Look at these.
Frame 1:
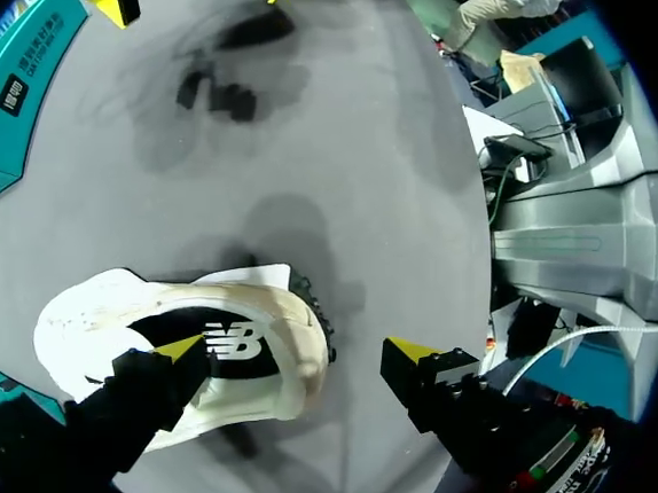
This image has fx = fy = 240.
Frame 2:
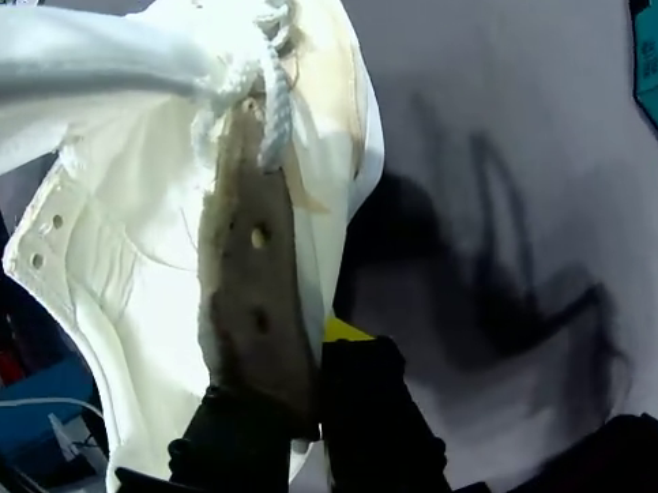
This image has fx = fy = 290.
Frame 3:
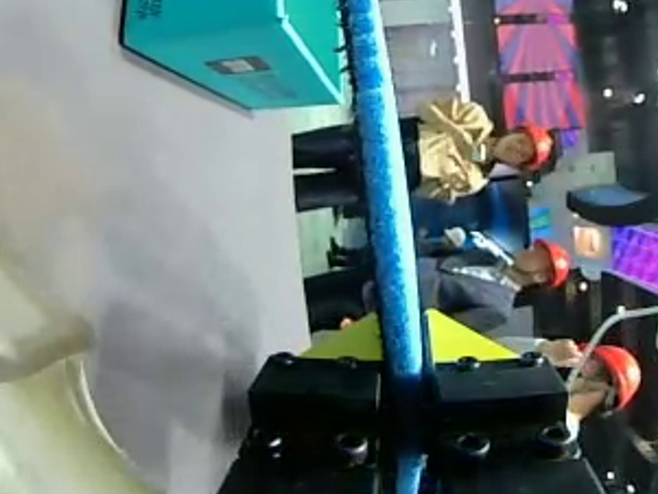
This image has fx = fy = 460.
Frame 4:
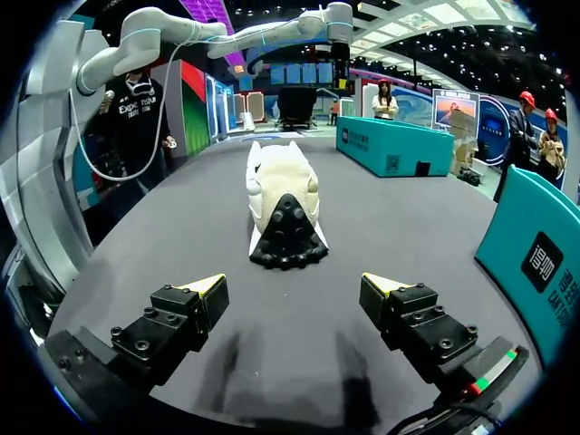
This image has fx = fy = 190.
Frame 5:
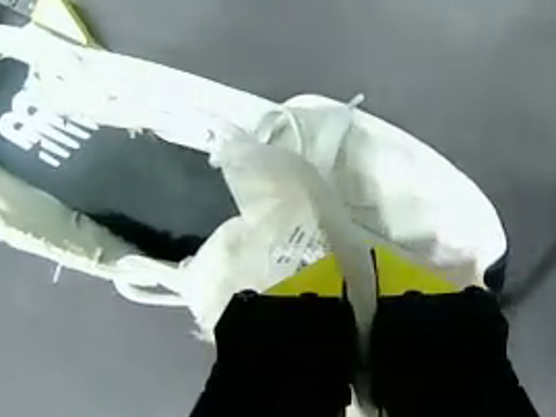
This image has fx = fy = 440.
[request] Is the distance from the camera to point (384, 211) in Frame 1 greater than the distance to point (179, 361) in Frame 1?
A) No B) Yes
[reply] B
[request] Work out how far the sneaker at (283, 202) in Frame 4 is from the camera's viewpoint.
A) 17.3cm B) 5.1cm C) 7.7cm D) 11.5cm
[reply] A
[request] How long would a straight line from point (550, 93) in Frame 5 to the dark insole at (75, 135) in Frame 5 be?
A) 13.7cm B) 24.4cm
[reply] B
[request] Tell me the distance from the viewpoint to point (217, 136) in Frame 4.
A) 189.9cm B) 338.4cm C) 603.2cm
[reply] C
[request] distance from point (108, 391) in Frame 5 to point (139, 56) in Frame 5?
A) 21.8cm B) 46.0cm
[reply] A
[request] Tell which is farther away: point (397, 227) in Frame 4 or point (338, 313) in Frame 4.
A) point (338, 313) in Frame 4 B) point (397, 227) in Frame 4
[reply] B
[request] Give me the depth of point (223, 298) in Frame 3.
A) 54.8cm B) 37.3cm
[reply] A
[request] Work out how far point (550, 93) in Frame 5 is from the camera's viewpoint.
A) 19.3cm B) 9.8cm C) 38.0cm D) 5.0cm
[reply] A
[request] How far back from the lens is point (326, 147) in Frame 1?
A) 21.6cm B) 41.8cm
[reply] A
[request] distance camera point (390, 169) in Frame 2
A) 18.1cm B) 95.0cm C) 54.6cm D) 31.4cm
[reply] A
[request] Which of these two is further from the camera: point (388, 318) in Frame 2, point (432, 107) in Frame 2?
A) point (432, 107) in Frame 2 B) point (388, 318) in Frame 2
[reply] B
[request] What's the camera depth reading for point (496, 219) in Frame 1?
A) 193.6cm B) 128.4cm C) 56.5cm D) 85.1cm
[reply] C
